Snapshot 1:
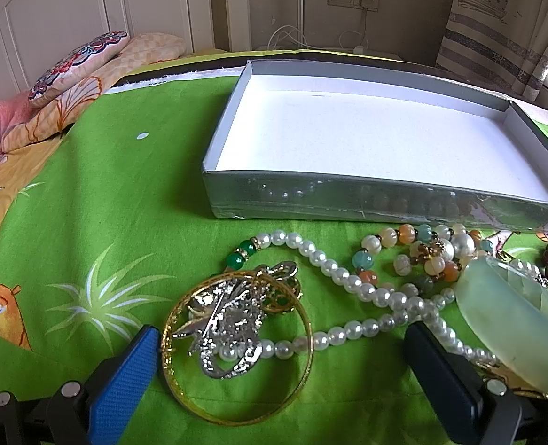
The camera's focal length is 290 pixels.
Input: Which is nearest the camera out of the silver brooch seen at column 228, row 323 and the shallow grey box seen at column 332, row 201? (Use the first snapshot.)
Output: The closer one is the silver brooch.
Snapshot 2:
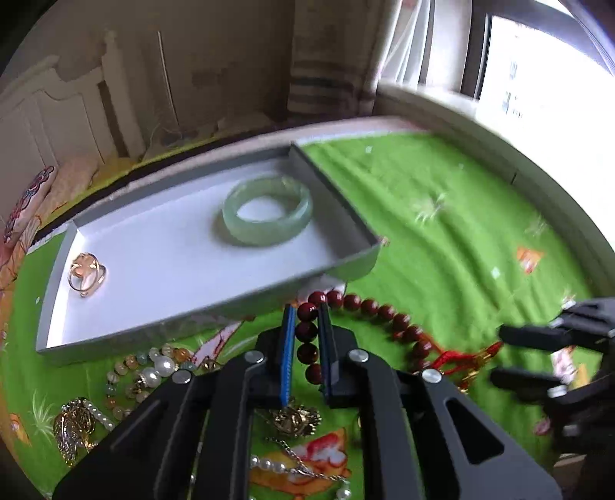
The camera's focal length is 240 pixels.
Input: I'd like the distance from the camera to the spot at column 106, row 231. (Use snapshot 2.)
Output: Around 197 mm.
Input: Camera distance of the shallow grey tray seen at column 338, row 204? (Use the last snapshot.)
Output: Approximately 184 mm.
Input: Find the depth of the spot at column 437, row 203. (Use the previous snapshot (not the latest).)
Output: 132 mm from the camera.
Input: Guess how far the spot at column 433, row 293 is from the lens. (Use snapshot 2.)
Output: Depth: 155 mm.
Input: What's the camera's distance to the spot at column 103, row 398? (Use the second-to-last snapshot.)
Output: About 59 mm from the camera.
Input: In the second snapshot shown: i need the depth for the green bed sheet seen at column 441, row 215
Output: Around 210 mm.
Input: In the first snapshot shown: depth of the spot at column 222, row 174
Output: Approximately 130 mm.
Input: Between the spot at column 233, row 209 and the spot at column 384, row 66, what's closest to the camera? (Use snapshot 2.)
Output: That would be the spot at column 233, row 209.
